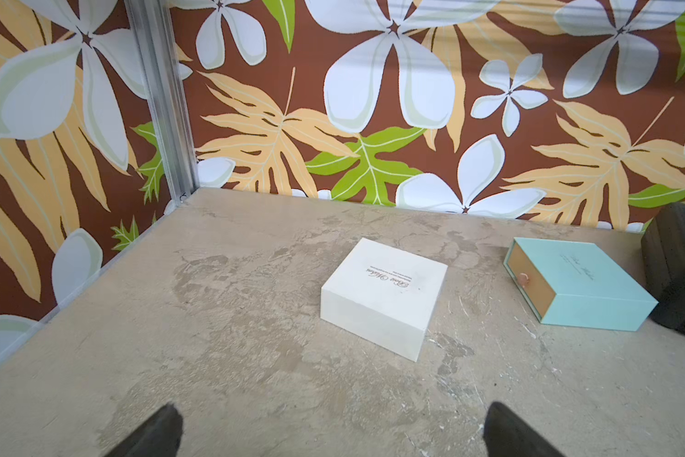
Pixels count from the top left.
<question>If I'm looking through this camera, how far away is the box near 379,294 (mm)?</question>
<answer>265</answer>
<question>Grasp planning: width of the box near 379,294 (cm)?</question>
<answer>9.1</answer>
